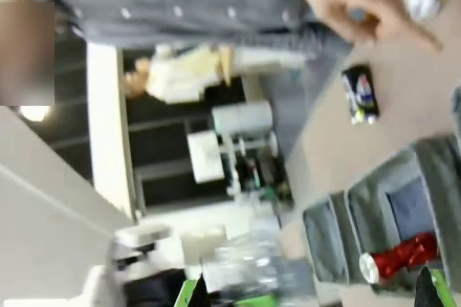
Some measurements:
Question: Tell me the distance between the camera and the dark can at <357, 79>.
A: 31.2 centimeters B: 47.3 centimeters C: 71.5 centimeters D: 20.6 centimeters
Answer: C

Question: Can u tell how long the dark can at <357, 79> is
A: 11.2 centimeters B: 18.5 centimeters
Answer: A

